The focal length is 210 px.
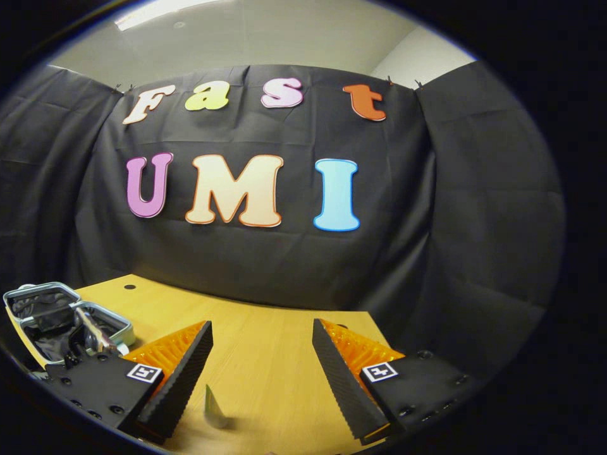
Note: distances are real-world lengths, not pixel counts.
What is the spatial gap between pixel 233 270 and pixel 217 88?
3.003 ft

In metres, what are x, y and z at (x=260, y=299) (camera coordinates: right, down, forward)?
(-0.151, 0.308, 0.698)

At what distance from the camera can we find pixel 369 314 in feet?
2.416

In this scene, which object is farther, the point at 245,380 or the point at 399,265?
the point at 399,265

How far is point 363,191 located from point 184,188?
666 mm

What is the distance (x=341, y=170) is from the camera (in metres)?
0.707

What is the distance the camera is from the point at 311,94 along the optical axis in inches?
27.87

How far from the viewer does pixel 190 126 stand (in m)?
0.637

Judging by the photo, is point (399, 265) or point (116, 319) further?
point (399, 265)

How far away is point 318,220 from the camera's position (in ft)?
2.282

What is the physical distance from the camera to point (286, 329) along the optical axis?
21.59 inches

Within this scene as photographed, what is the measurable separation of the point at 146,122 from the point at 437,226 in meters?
1.408

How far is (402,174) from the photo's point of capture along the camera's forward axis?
737 mm

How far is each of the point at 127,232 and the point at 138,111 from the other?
71.8cm

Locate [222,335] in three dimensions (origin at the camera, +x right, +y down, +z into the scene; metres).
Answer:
(-0.211, 0.344, 0.454)

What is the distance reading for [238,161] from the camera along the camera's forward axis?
0.667 metres

